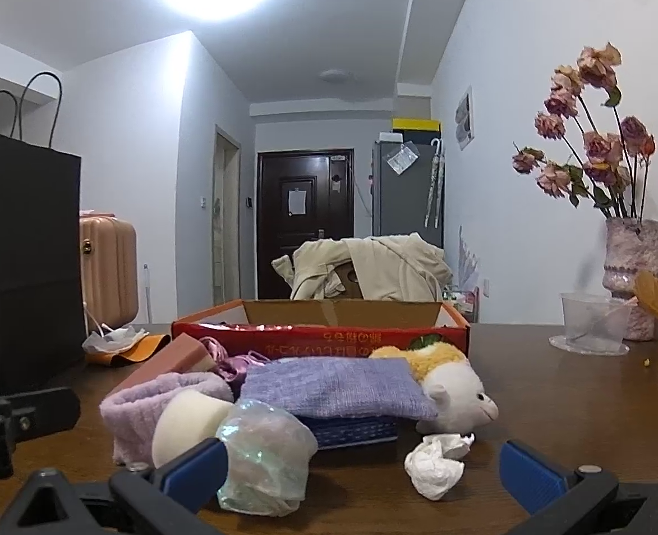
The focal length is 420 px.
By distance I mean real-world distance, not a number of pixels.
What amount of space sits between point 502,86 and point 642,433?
5.861 feet

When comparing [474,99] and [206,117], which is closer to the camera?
[474,99]

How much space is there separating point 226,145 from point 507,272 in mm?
3280

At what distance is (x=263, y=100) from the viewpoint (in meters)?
4.58

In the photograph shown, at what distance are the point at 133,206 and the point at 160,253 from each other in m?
0.43

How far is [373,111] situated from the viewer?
4626mm

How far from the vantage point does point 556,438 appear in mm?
281

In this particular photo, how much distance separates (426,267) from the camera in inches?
51.54

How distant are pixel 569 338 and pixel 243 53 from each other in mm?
3636

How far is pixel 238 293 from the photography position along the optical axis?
4369 mm

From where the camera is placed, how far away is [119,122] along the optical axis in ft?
9.38

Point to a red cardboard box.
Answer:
[320, 327]

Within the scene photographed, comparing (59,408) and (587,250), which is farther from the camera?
(587,250)

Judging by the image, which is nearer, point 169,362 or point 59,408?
point 59,408

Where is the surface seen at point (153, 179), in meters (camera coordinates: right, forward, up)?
(-1.290, 2.863, 0.690)

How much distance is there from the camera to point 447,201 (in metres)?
3.03

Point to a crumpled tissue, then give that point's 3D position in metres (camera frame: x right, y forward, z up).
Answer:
(435, 464), at (0.063, 0.223, -0.116)

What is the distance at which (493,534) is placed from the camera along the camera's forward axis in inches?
6.84

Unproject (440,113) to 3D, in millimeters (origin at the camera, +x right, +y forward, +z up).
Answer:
(878, 3218, 1304)
